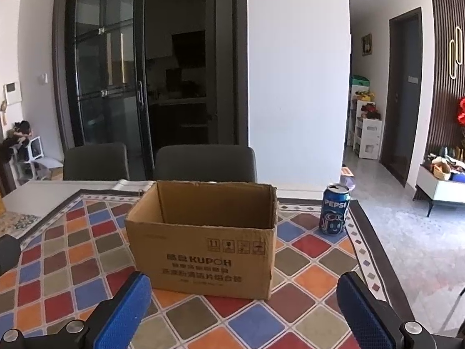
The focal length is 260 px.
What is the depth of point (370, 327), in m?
0.08
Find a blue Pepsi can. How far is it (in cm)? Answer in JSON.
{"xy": [336, 196], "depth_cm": 53.1}
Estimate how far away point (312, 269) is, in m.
0.47
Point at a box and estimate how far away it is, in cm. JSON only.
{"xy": [197, 237], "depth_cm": 35.6}
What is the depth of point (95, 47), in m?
1.44
